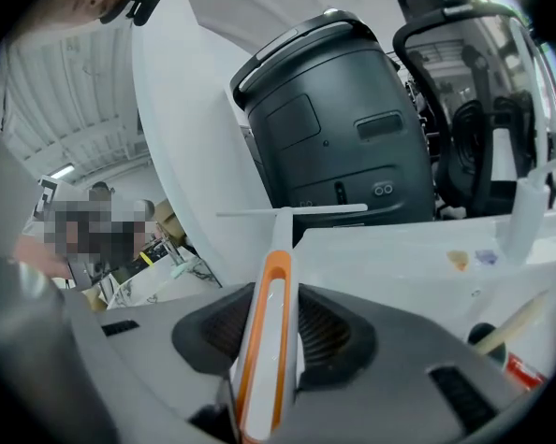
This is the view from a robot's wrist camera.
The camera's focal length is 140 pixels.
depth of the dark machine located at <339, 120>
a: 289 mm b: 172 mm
a
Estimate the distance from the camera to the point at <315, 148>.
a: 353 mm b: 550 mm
a
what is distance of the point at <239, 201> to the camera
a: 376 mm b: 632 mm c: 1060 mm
a
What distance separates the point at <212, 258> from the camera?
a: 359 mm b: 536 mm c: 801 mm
a
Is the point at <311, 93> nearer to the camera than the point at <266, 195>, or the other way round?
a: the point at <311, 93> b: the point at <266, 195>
a
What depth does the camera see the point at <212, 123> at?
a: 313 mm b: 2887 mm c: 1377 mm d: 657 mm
a
